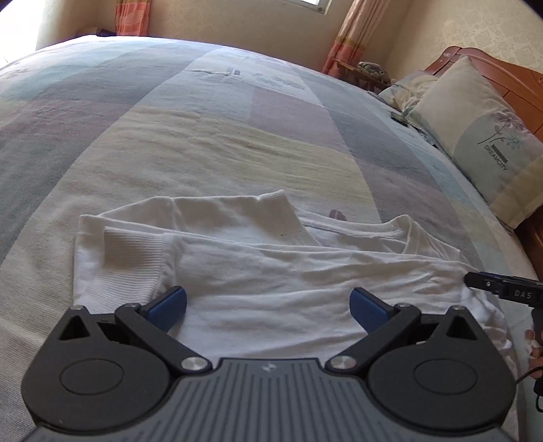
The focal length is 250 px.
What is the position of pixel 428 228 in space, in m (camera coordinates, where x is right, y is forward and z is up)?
(0.226, 0.307, 0.001)

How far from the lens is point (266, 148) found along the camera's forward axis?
312mm

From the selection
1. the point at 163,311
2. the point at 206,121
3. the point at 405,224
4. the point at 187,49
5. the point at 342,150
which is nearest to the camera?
the point at 163,311

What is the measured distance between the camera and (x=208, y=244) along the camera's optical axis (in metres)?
0.178

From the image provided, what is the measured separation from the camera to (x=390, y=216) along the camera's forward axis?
0.956 feet

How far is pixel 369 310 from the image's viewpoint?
111 millimetres

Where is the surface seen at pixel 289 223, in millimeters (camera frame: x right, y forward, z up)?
(19, 223, 5)

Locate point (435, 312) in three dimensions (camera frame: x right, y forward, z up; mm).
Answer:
(158, 192, -79)

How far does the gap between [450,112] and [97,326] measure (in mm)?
1032

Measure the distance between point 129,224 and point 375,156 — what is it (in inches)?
16.05

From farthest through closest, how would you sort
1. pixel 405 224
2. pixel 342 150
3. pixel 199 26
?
1. pixel 199 26
2. pixel 342 150
3. pixel 405 224

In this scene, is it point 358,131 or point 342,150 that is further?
point 358,131

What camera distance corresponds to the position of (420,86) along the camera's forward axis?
38.79 inches

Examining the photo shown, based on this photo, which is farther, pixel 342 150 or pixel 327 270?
pixel 342 150

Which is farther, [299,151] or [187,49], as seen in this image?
[187,49]

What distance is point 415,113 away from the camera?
2.828 ft

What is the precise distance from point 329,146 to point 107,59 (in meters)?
0.629

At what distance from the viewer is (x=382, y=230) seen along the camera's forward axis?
0.264 meters

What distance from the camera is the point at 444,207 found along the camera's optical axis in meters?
0.388

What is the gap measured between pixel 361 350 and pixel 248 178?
220 mm

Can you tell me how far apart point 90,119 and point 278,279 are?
1.014 ft

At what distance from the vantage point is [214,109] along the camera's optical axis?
1.143ft

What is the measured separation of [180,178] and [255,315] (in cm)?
14.5
